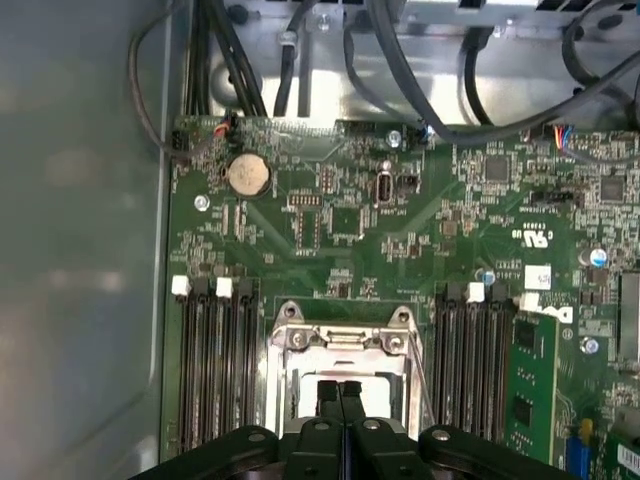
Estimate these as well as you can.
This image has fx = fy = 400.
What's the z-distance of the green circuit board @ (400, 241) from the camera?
19.7 centimeters.

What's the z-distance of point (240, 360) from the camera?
19.5 centimeters.

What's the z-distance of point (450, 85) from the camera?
21.0 centimeters.

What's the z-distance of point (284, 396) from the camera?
19.3 centimeters.

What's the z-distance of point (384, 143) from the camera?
19.8 centimeters.

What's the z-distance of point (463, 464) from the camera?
9.8 centimeters.

